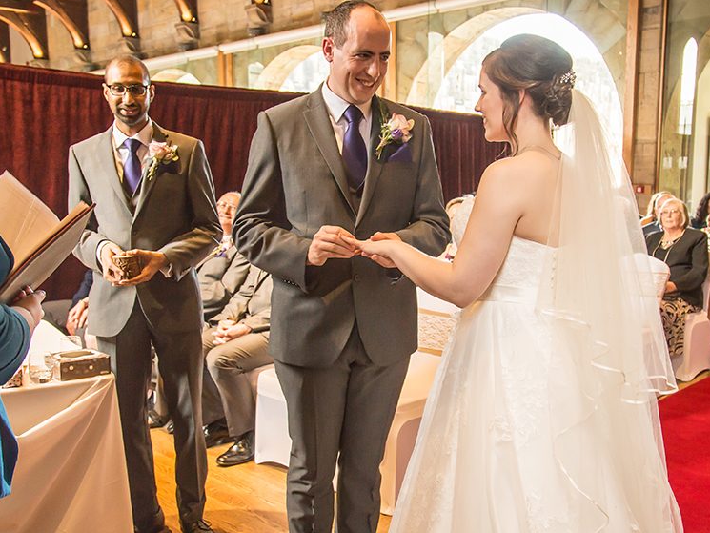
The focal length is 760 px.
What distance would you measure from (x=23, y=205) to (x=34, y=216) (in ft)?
0.13

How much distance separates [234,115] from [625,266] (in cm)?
495

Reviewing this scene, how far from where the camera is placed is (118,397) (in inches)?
107

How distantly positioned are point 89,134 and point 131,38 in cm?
1117

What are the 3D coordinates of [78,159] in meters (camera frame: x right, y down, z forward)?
(-1.01, -0.39, 2.79)

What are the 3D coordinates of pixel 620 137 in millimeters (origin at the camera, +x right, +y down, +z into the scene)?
(3114, -1505, 9101)

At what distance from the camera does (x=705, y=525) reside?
10.7 ft

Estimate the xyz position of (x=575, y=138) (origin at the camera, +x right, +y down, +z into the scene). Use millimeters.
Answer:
(567, -329, 1999)

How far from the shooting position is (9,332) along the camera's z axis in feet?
4.16

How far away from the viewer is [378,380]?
2299 millimetres

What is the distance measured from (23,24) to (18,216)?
65.2 ft

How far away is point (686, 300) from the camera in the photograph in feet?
19.5

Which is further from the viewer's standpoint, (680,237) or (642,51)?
(642,51)

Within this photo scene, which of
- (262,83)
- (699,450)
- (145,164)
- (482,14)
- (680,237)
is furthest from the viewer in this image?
(262,83)

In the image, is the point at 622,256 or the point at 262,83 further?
the point at 262,83

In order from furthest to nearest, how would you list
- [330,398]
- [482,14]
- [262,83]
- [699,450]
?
[262,83]
[482,14]
[699,450]
[330,398]

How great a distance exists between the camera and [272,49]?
12.7 m

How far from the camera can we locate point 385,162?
2.29 m

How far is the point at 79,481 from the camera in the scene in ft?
8.01

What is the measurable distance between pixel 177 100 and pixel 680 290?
4.21 meters

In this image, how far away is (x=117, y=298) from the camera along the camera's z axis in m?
2.69

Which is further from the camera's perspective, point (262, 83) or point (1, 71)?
point (262, 83)

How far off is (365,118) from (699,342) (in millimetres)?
4509
